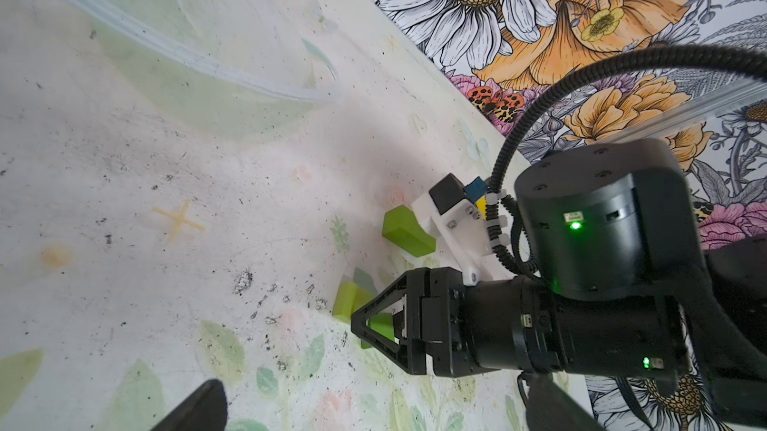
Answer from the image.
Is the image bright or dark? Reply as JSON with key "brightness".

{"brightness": "bright"}

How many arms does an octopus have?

An octopus has eight arms.

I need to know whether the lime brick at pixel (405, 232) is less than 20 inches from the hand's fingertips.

Yes.

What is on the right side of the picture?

A black robot arm with a gripper

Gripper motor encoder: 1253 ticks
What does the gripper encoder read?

The gripper motor encoder reads 1253 ticks.

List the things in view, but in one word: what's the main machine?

Robot

